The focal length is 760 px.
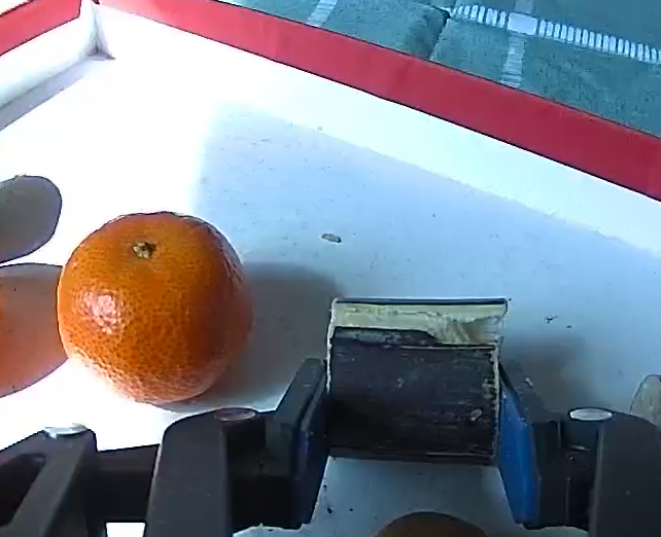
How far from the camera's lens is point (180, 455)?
8.7cm

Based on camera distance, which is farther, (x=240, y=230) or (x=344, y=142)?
(x=344, y=142)

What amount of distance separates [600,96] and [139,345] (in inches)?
8.72

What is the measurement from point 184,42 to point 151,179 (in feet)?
0.206

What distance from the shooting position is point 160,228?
0.163m

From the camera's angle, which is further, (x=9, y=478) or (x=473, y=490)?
(x=473, y=490)

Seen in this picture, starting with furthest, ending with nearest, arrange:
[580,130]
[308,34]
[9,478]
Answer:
[308,34], [580,130], [9,478]

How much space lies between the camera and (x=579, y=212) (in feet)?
0.726

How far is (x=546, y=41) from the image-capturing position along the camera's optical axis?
1.064 ft

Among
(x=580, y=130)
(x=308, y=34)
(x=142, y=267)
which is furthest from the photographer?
(x=308, y=34)

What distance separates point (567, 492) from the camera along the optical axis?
9.3 cm

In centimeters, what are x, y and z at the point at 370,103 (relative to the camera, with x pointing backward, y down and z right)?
(-24.1, -5.2, 1.2)

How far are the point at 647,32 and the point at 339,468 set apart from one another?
0.288 meters

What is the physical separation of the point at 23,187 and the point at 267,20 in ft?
0.321

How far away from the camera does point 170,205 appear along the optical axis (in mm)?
224

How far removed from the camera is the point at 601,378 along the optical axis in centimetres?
18.3

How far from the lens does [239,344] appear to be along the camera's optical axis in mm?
168

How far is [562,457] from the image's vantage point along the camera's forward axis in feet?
0.311

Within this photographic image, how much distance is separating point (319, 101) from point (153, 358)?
0.123 m

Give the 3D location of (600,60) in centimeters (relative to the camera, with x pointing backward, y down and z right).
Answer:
(-31.8, -9.2, 11.9)

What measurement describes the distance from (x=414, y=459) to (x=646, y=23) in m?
0.309

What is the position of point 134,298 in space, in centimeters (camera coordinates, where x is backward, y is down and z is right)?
(-15.5, 0.7, -4.0)
